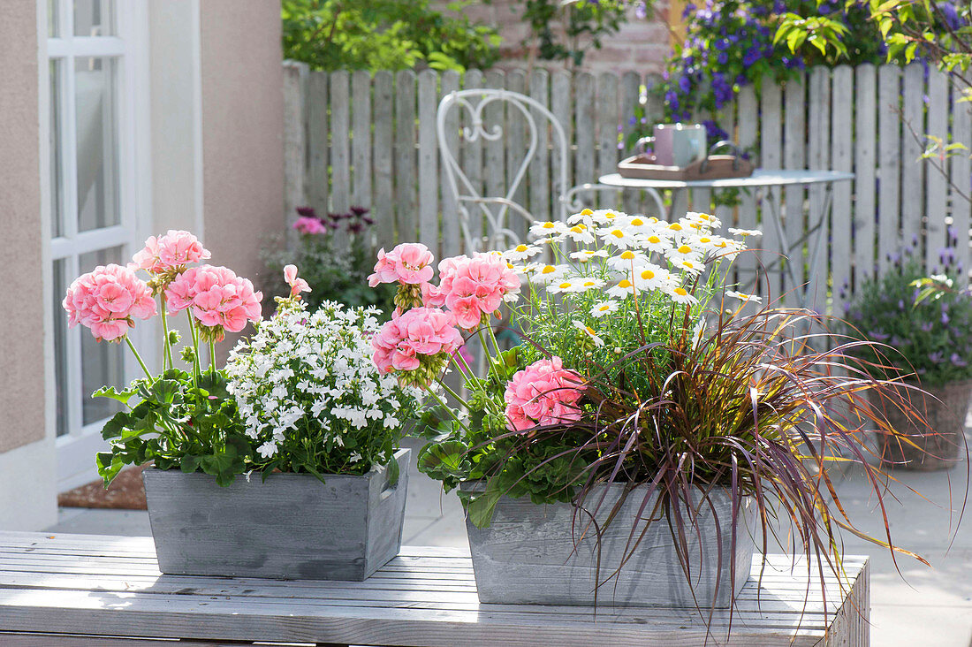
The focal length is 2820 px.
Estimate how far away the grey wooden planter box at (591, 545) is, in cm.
348.8
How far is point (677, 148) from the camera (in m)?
6.271
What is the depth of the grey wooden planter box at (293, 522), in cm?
360.3
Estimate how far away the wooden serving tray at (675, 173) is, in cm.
634.0
